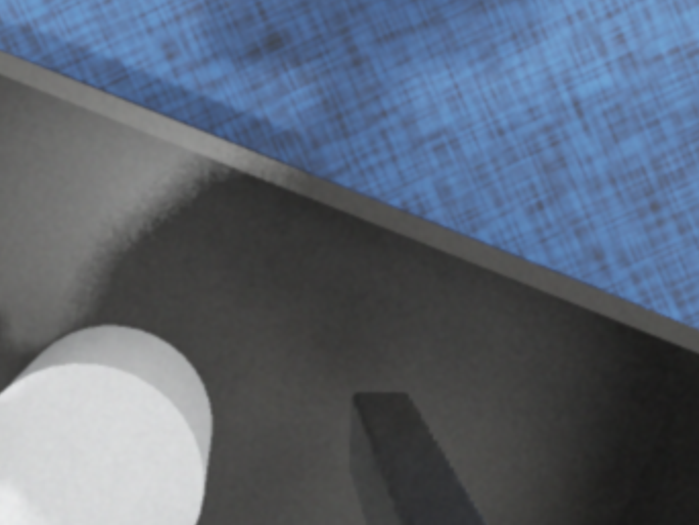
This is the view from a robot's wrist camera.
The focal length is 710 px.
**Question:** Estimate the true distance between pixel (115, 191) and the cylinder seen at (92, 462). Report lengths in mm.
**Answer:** 66 millimeters.

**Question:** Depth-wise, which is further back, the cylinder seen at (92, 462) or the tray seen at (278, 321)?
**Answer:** The tray.

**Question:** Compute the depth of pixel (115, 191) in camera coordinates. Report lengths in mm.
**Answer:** 177 millimeters.

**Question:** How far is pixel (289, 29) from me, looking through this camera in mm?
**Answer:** 179 millimeters.

